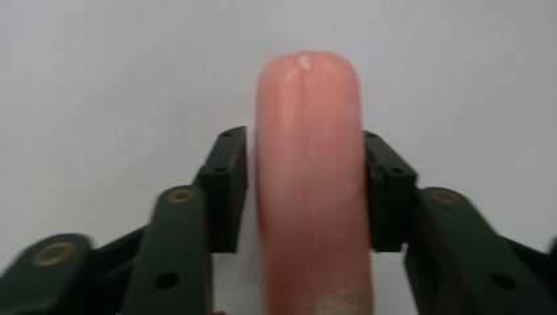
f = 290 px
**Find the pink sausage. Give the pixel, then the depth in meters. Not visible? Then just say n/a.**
<309, 177>, 0.079 meters

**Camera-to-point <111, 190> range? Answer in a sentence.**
Point <111, 190> has a depth from the camera of 0.119 meters.

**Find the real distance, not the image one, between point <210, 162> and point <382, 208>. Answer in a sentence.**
The distance from point <210, 162> to point <382, 208> is 0.050 meters.

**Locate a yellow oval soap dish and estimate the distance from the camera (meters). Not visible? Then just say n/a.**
n/a

